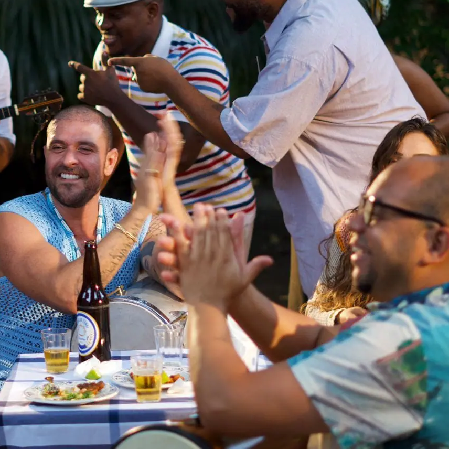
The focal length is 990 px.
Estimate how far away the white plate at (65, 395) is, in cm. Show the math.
Edge pixels: (24, 394), (118, 391)
Physical span ≈ 23.1 cm
Span in the image = √((118 − 24)² + (394 − 391)²) = 94 px
Depth = focal length × physical span / span in the image = 990 × 23.1 / 94 = 243.3 cm
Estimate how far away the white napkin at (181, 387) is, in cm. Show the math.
Edge pixels: (167, 390), (193, 390)
Physical span ≈ 6.5 cm
Span in the image = 193 − 167 = 26 px
Depth = focal length × physical span / span in the image = 990 × 6.5 / 26 = 247.5 cm
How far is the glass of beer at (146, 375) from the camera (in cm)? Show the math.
Edge pixels: (146, 353), (146, 402)
Physical span ≈ 11.7 cm
Span in the image = 402 − 353 = 49 px
Depth = focal length × physical span / span in the image = 990 × 11.7 / 49 = 236.4 cm
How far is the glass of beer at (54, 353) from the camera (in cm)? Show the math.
Edge pixels: (56, 327), (56, 373)
Physical span ≈ 12.4 cm
Span in the image = 373 − 327 = 46 px
Depth = focal length × physical span / span in the image = 990 × 12.4 / 46 = 266.9 cm
